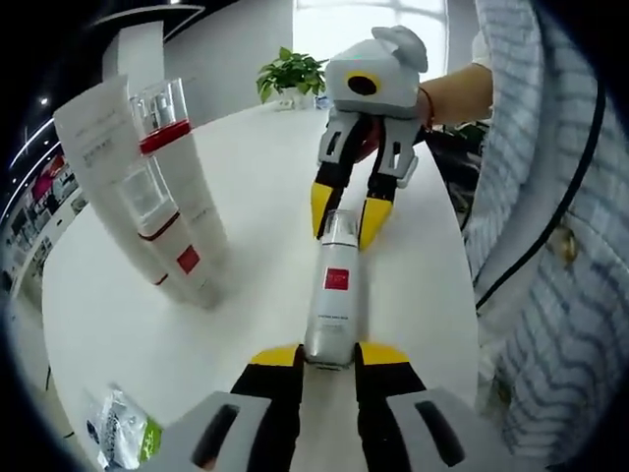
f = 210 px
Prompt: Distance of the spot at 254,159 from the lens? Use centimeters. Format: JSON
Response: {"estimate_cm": 35.5}

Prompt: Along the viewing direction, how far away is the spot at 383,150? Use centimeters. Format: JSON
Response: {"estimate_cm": 15.8}

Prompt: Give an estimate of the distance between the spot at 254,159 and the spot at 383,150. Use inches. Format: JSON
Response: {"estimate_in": 11.2}

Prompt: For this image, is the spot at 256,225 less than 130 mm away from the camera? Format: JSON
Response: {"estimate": false}

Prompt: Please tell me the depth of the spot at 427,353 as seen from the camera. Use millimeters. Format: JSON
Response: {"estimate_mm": 113}

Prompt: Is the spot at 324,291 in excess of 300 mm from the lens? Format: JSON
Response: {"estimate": false}

